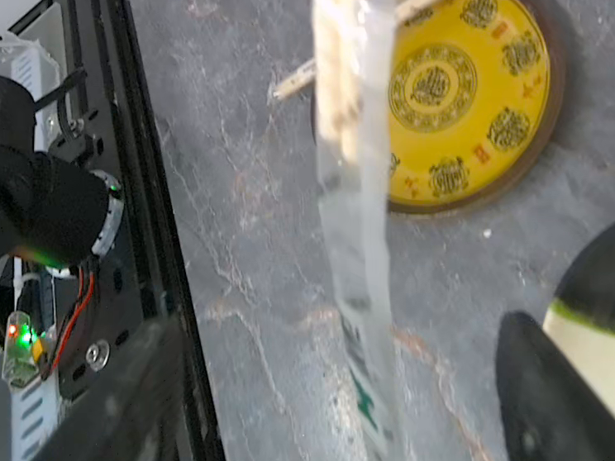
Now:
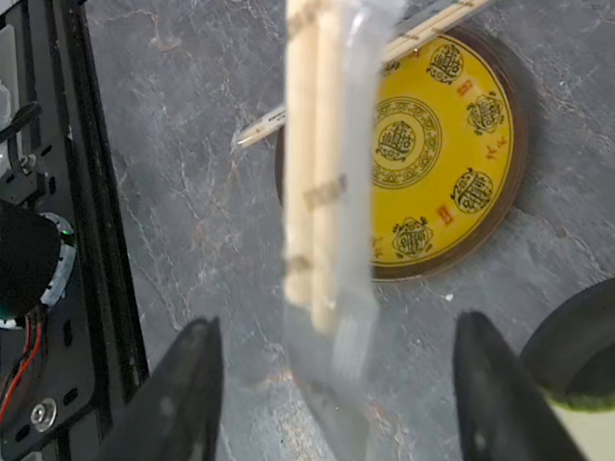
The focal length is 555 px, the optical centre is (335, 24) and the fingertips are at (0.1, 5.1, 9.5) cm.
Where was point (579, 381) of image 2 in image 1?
out of view
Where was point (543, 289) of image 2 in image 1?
[583, 221]
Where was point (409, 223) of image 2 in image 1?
[445, 163]
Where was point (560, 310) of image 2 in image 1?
[600, 237]
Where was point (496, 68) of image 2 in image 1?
[531, 8]
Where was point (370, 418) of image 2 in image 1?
[408, 353]
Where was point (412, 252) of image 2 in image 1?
[448, 190]
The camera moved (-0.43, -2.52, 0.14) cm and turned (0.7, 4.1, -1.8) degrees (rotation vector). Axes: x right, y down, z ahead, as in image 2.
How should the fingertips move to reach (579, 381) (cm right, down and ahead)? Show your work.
Same point in image 1: out of view, so can't triangulate
Depth by eye ≈ 23.4 cm
Right of the camera ≈ 10.3 cm
Down from the camera ≈ 14.1 cm
Offset = (right, down, depth) − fingertips = (10.3, 14.1, 23.4) − (0.1, 5.1, 9.5) = (10.2, 9.0, 13.9) cm
Would the fingertips close on that exact spot? no
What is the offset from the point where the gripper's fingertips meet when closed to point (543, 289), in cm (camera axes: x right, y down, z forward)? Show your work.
Same point in image 1: (583, 221)
Lens distortion: small, but non-square pixels can throw off triangulation
Depth by eye ≈ 26.6 cm
Right of the camera ≈ 10.0 cm
Down from the camera ≈ 11.9 cm
Offset = (right, down, depth) − fingertips = (10.0, 11.9, 26.6) − (0.1, 5.1, 9.5) = (9.9, 6.8, 17.1) cm
Would the fingertips close on that exact spot? no
